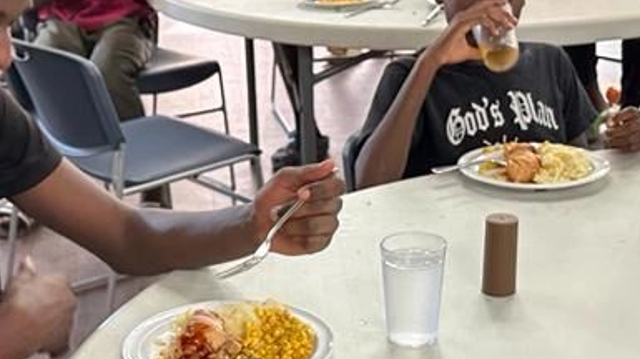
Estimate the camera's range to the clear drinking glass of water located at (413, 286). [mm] ~1516 mm
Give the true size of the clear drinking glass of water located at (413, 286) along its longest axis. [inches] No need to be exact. ~5 in
